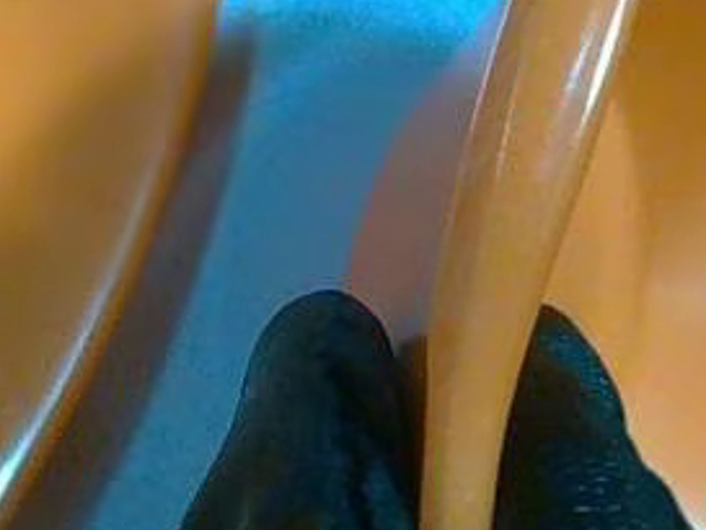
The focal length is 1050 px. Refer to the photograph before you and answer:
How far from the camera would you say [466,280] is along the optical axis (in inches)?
2.57

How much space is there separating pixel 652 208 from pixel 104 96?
3.61 inches

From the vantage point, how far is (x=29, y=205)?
0.14m

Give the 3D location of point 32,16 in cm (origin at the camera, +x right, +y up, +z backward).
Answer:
(-4.4, 3.4, -14.3)

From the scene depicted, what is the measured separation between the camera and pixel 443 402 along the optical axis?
0.07m

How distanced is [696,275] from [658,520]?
0.13 metres

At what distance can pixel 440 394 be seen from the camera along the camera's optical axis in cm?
6.6

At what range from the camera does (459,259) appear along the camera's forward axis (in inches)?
2.59

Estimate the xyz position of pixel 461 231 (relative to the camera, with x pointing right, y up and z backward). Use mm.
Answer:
(7, 2, -66)

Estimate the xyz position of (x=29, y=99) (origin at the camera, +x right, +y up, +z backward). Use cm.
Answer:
(-4.4, 2.2, -14.0)

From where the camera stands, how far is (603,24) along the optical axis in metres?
0.07

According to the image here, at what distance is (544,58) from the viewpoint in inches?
2.57

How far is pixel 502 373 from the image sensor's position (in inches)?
2.57

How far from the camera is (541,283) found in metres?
0.07

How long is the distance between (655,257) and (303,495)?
0.13 metres

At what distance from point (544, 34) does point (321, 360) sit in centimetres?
2.6
